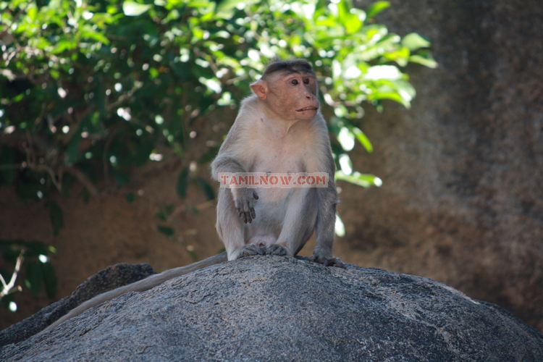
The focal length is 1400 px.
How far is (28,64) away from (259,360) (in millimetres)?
7257

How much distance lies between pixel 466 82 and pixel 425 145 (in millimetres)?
899

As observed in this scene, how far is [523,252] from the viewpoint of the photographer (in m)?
15.4

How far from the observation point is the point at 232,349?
674cm

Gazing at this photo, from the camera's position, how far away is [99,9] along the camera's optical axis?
495 inches

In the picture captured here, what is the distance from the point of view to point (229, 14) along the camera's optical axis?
12328 millimetres

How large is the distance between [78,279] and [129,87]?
13.9 feet

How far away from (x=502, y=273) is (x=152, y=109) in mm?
4335

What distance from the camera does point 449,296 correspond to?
8242 millimetres

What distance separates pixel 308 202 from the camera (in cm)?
959

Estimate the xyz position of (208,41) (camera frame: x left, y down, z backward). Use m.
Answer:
(0.58, -1.29, -12.96)

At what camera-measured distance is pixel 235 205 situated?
31.1 ft

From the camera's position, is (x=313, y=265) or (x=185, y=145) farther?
(x=185, y=145)

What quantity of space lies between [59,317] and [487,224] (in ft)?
23.5

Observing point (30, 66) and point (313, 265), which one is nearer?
point (313, 265)

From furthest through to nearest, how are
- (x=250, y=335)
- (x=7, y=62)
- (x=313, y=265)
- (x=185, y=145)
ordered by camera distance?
(x=185, y=145), (x=7, y=62), (x=313, y=265), (x=250, y=335)

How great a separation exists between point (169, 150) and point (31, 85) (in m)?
2.08

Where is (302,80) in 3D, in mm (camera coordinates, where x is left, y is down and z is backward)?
(-224, -717, -9945)

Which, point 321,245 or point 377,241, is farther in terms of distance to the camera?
point 377,241

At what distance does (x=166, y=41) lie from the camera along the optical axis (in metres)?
12.9

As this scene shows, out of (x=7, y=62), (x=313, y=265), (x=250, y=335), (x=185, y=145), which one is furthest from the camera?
(x=185, y=145)

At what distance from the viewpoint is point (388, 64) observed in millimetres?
15898

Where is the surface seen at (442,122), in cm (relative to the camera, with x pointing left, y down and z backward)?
(-194, -66, -1597)
